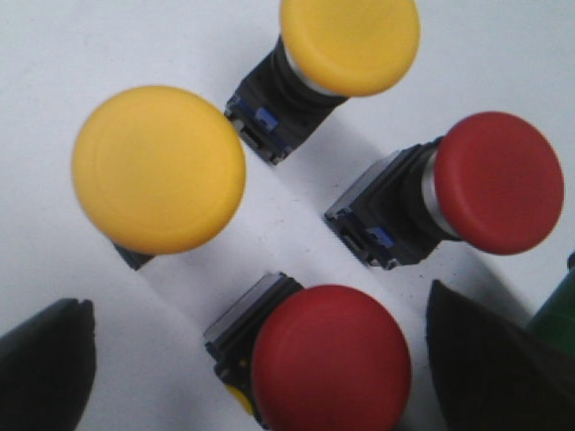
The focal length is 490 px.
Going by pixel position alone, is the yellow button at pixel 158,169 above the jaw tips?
Yes.
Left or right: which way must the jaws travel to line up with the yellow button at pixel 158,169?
Left.
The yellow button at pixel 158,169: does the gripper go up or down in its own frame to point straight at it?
Up.
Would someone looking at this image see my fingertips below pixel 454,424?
No.
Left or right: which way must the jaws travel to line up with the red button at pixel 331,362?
Right.
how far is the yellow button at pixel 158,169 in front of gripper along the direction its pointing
0.3 in.
